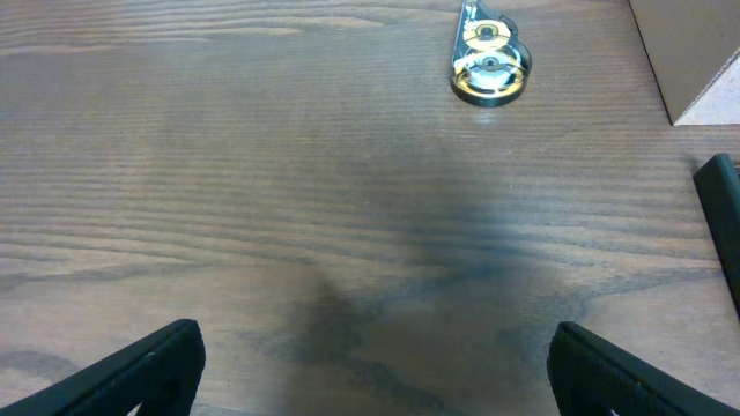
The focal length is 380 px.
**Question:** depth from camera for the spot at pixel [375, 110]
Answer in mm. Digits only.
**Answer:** 232

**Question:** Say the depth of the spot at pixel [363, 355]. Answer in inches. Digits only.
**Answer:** 6.6

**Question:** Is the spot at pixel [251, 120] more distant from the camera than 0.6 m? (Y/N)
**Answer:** N.

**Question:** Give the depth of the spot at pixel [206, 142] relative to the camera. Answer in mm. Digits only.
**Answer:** 239

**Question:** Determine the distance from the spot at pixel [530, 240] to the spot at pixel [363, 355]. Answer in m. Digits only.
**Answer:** 0.095

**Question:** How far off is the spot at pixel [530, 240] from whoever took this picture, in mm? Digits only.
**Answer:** 181

